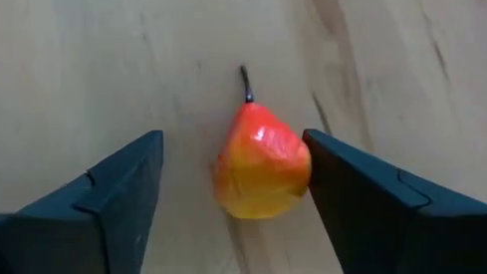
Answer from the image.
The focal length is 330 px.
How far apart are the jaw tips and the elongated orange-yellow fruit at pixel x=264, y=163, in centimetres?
2.0 cm.

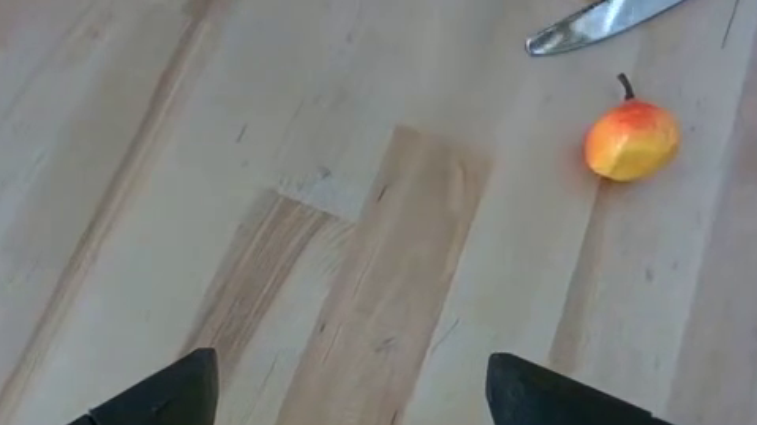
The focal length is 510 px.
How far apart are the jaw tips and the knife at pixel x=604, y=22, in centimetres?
21.6 cm.

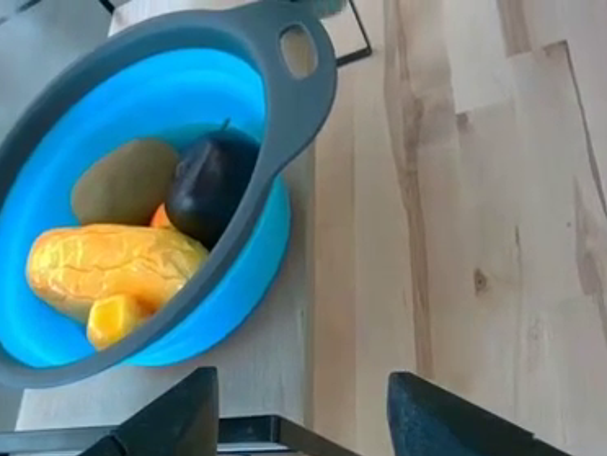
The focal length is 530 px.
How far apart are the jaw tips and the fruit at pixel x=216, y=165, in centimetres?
16.6 cm.

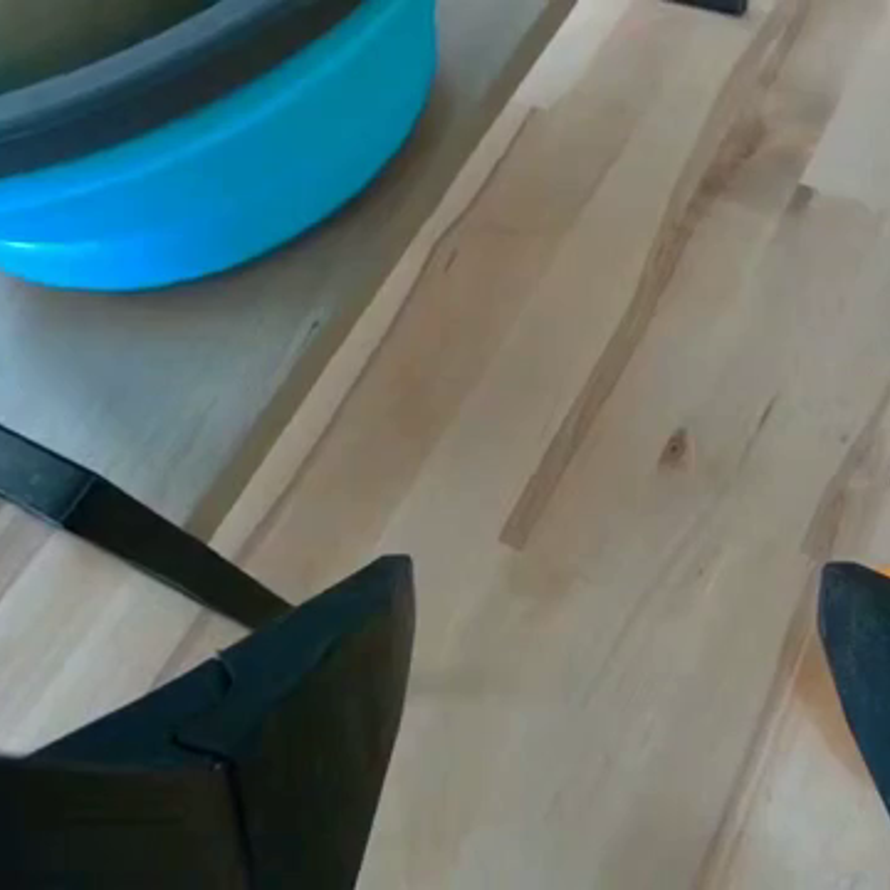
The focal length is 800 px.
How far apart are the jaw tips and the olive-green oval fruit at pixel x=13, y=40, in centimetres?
19.5 cm.

